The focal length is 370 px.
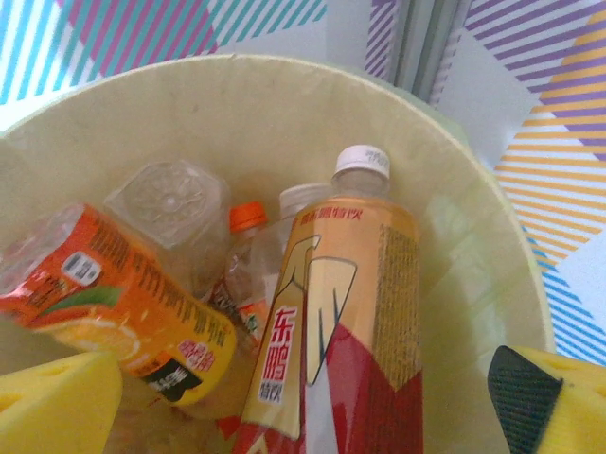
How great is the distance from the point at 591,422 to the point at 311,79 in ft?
0.594

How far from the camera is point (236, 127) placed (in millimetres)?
234

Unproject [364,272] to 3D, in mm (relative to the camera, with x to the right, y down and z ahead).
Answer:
(27, 18, 153)

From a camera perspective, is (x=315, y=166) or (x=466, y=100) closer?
(x=315, y=166)

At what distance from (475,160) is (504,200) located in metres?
0.022

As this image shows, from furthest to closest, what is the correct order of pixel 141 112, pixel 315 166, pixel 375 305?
pixel 315 166 → pixel 141 112 → pixel 375 305

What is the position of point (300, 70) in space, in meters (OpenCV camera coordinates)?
(0.001, -0.084, 0.197)

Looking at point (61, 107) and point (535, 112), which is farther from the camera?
point (535, 112)

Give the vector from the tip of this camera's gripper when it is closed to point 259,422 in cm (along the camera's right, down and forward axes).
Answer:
(-1.7, 4.3, 5.5)

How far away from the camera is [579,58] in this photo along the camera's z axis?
0.691 ft

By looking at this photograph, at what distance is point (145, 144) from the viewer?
229mm

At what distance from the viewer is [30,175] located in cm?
19.5

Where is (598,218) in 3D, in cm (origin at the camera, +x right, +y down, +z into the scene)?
(18.8, -0.6, 23.1)

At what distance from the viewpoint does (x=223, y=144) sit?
9.61 inches

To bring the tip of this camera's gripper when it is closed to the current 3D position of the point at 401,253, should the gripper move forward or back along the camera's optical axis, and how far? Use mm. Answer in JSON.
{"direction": "forward", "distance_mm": 71}

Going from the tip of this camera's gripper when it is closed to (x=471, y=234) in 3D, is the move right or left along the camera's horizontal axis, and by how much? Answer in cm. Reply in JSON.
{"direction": "right", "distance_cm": 7.5}

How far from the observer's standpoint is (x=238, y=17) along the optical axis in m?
0.266

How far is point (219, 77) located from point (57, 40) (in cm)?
12.2

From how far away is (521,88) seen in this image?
0.255 m

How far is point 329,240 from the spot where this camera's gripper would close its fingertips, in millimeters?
75

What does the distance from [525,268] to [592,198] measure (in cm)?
14.3

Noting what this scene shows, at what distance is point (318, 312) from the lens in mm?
149

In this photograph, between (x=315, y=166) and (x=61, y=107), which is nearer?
(x=61, y=107)

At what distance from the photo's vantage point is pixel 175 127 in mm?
230

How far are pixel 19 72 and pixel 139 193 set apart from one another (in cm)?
12.3

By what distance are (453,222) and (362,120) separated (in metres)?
0.071

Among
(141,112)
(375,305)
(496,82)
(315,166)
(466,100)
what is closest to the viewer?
(375,305)
